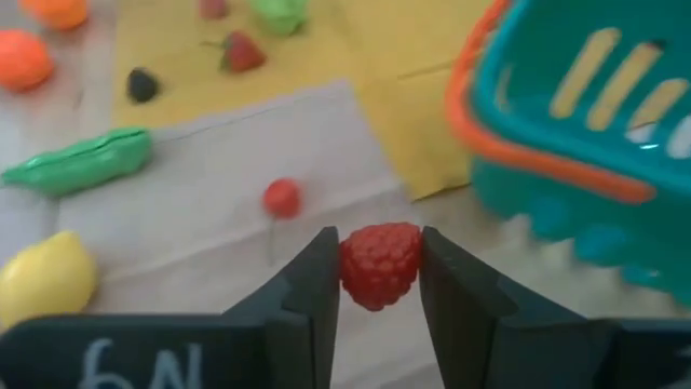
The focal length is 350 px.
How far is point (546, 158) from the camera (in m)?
0.139
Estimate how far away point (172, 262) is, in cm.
22.2
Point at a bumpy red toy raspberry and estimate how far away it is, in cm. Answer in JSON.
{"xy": [379, 263], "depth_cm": 9.4}
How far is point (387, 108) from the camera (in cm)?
28.0
